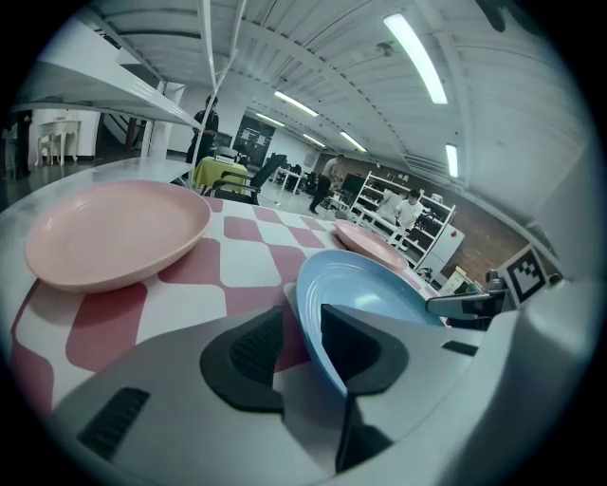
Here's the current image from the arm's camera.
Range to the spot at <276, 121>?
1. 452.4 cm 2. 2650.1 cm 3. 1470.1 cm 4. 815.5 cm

1

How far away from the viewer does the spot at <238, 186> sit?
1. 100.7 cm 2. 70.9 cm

1

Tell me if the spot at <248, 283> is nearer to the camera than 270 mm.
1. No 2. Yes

2

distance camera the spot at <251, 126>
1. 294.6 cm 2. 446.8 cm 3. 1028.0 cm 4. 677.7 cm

2

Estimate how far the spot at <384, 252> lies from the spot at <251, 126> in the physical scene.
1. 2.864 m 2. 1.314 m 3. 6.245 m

3

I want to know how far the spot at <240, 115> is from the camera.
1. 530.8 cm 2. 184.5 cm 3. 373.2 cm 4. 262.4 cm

3

